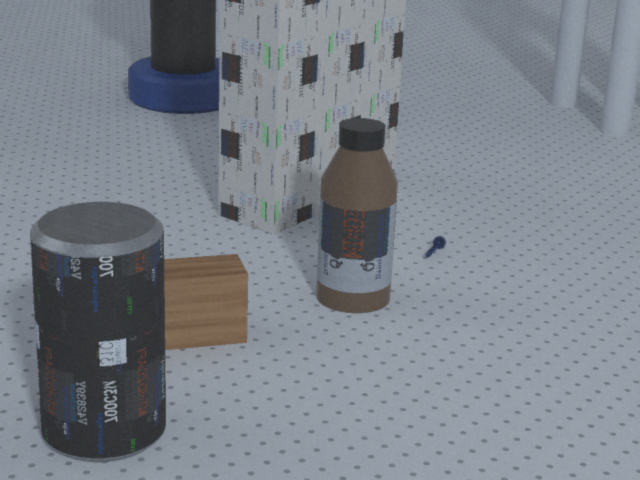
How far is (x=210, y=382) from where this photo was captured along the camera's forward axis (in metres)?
0.702

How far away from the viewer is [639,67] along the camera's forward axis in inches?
50.70

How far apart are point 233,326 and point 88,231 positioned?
17.5 cm

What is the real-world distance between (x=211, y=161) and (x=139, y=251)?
1.615 ft

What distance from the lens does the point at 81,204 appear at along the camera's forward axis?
2.040ft

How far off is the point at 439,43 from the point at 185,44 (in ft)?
1.459

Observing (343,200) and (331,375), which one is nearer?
(331,375)

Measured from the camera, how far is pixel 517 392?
2.312 feet

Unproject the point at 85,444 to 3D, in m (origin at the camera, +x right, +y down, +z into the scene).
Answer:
(-0.119, 0.104, 0.612)

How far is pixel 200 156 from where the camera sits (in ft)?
3.543

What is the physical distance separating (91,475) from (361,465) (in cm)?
13.9

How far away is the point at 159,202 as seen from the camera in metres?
0.969

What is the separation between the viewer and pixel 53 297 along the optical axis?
1.919ft

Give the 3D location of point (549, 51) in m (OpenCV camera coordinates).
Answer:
(0.289, -0.237, 1.512)

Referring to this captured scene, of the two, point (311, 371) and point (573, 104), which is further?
point (573, 104)

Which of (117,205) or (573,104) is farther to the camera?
(573,104)

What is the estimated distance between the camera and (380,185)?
0.766 m
